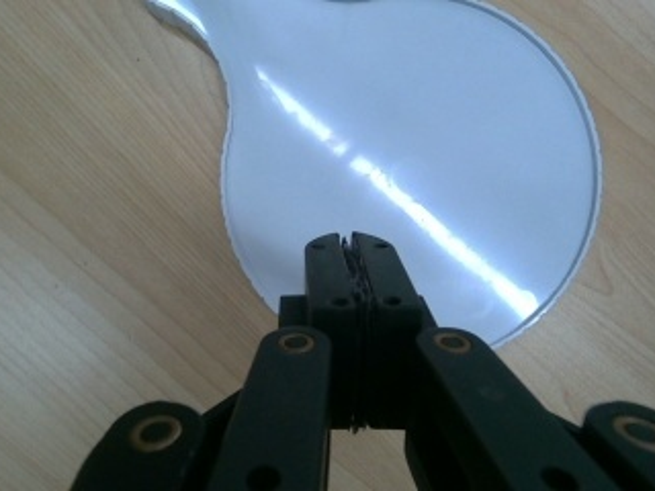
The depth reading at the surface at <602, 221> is 21 centimetres.
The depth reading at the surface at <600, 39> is 21 centimetres.
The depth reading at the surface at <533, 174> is 20 centimetres.
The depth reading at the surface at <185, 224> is 21 centimetres.
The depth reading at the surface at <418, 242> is 20 centimetres.
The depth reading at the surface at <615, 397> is 22 centimetres.
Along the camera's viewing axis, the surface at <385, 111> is 20 centimetres out.
